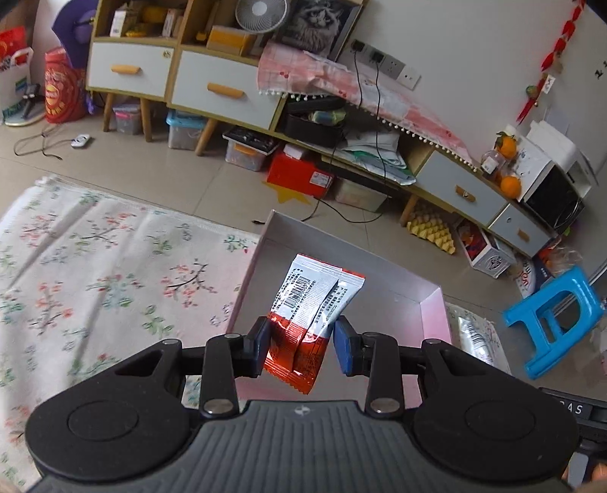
**Question:** Estimate depth: pixel (x=379, y=228). (Unit: mm) Just the number.
**Answer:** 1050

**Question:** Estimate depth: pixel (x=192, y=370). (Unit: mm) Just the number.
**Answer:** 89

**Question:** Estimate depth: pixel (x=370, y=110). (Unit: mm) Just the number.
**Answer:** 765

